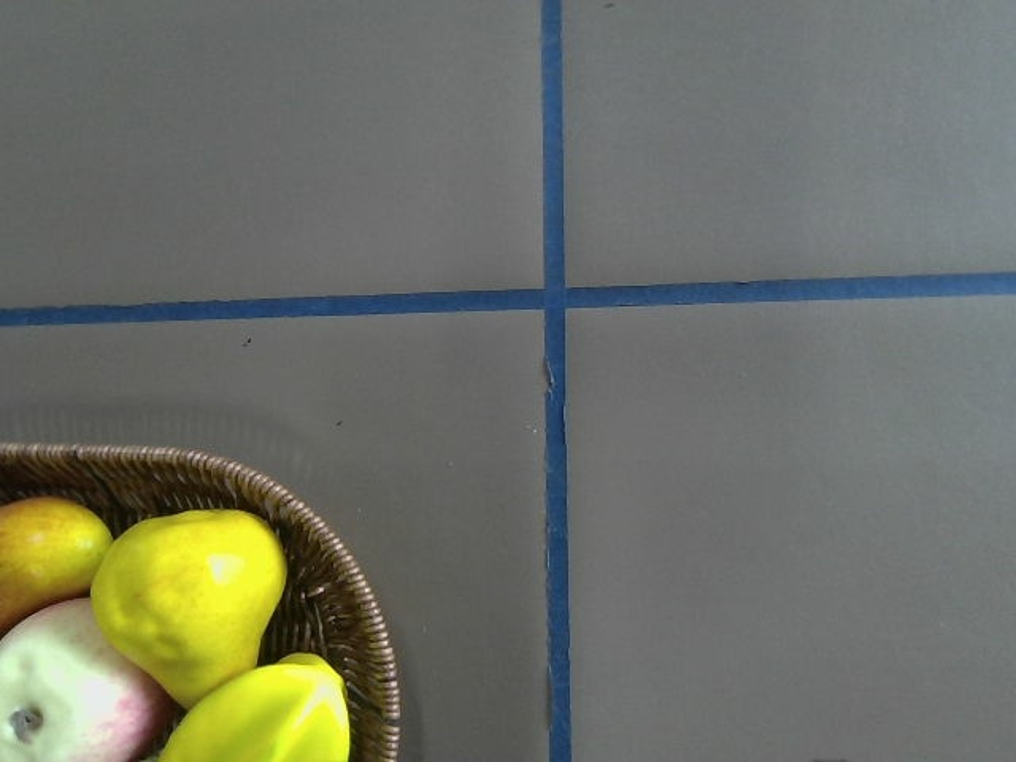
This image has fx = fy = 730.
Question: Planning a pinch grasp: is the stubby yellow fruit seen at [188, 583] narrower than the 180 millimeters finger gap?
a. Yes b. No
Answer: a

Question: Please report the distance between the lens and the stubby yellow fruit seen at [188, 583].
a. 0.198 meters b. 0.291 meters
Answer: b

